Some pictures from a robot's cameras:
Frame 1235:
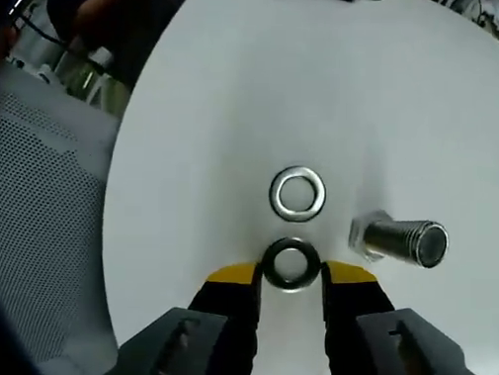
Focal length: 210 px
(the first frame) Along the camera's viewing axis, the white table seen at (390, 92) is 127 millimeters out.
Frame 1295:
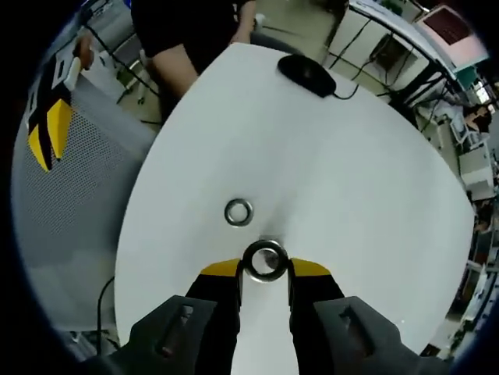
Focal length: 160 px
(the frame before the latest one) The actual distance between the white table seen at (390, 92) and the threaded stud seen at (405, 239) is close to 128 millimeters.
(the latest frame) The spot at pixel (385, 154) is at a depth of 232 millimeters.
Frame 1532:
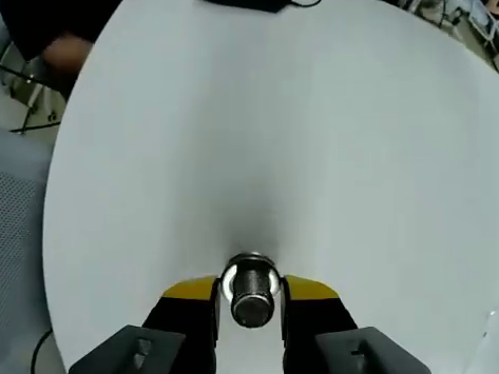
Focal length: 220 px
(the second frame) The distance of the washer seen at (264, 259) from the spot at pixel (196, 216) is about 104 millimeters.
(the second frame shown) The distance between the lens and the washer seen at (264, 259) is 197 millimeters.
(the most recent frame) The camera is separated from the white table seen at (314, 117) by 168 millimeters.
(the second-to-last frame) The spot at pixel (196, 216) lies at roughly 203 millimeters from the camera.
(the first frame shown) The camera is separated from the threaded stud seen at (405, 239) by 63 millimeters.
